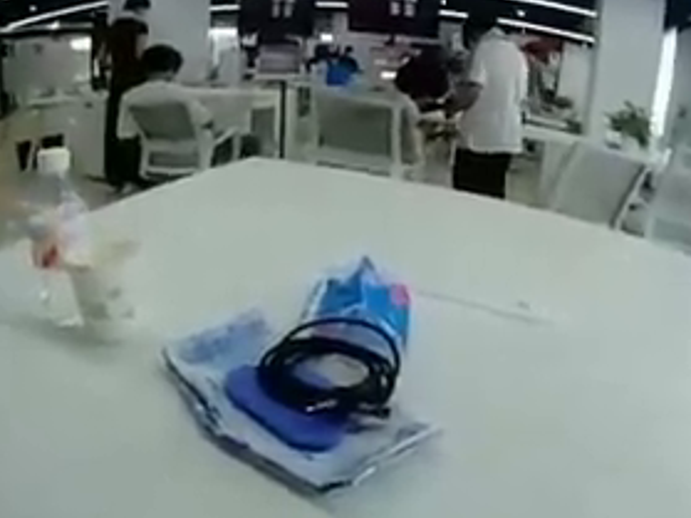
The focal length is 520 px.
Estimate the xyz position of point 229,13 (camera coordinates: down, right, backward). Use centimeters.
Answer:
(-323.2, -139.4, -613.8)

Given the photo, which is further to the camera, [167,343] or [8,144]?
[8,144]

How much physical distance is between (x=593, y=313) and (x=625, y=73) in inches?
216.67

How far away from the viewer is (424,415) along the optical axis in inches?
15.66

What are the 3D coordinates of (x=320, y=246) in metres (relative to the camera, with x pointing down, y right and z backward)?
(-0.018, -0.034, -0.736)

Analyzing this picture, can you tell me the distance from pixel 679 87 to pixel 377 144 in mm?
4877

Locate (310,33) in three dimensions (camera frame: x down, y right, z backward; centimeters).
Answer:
(-167.0, -21.7, -359.4)

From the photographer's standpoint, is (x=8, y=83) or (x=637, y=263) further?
(x=8, y=83)

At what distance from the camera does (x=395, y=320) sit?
0.500 metres

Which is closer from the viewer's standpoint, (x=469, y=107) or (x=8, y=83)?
(x=469, y=107)

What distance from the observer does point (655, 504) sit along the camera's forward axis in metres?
0.312

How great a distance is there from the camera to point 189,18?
5938 mm

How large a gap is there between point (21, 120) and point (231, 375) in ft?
20.029

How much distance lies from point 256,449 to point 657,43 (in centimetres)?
615.2

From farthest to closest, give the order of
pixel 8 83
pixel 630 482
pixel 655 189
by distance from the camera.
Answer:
pixel 8 83, pixel 655 189, pixel 630 482

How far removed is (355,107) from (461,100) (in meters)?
0.590

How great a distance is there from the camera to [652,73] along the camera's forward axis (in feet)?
15.674

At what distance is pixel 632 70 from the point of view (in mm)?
4843

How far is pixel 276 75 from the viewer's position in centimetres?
376.8

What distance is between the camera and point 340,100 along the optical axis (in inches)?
96.41

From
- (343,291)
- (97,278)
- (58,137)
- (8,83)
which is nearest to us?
(97,278)

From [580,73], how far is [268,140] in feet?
12.739

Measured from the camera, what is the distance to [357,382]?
41.0cm
